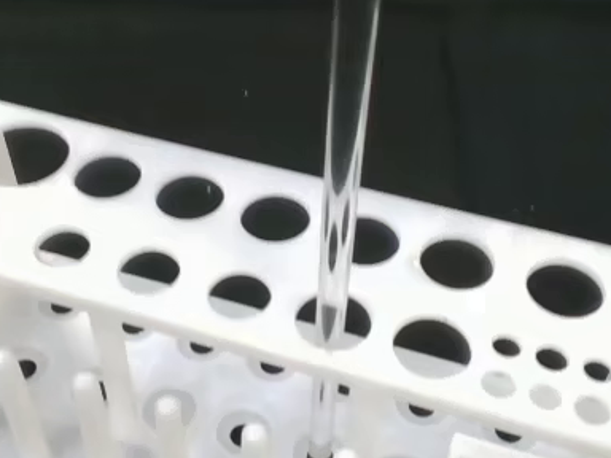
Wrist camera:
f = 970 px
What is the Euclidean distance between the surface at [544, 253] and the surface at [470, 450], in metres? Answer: Around 0.076 metres
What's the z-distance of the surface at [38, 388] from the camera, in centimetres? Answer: Around 35.2 centimetres
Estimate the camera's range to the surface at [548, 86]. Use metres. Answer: Around 0.483 metres
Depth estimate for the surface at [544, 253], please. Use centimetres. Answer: Around 29.2 centimetres
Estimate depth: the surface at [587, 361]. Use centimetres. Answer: Around 26.8 centimetres
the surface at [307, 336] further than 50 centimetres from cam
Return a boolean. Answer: False
